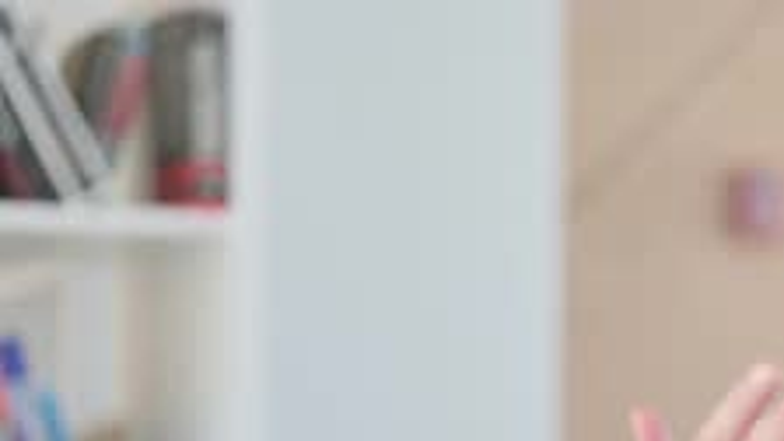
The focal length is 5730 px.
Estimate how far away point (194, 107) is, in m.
5.371
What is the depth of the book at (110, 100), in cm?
537.1
